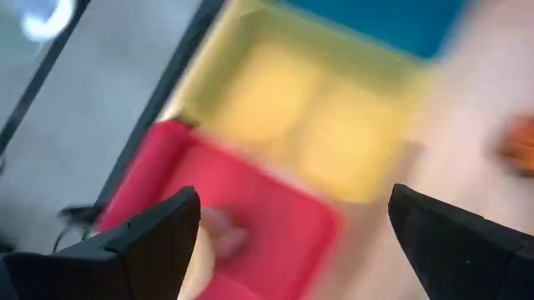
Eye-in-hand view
how far is the hand from the yellow bin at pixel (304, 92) at the finger tips
(Unit: cm)
21.2 centimetres

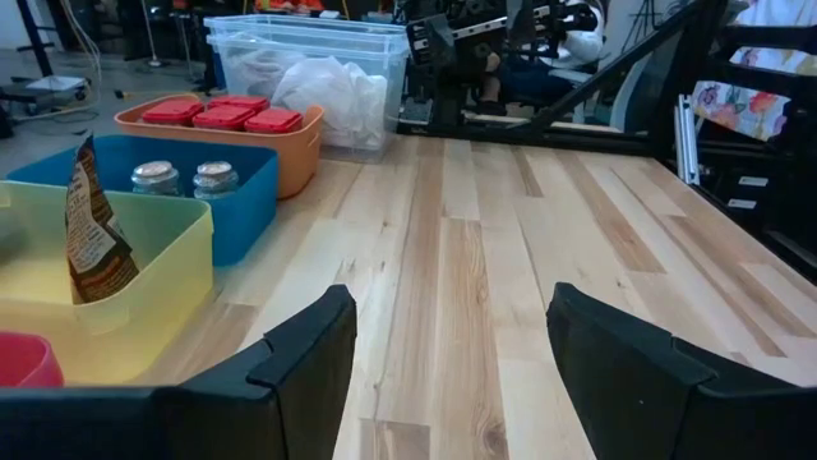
how far is the hand from the yellow bin at pixel (109, 334) at the finger tips
(Unit: cm)
22.6 centimetres

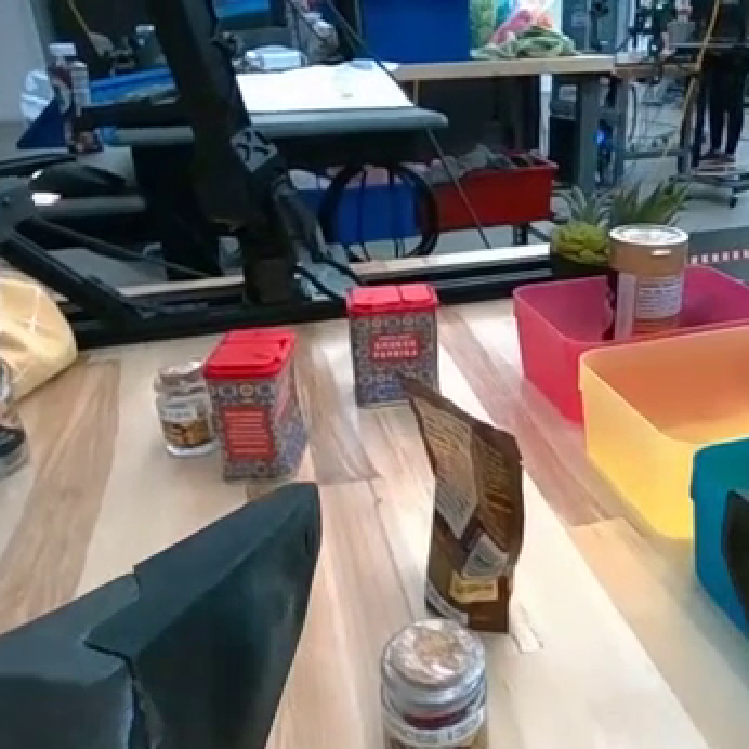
how far is the hand from the yellow bin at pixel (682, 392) at the finger tips
(Unit: cm)
42.9 centimetres

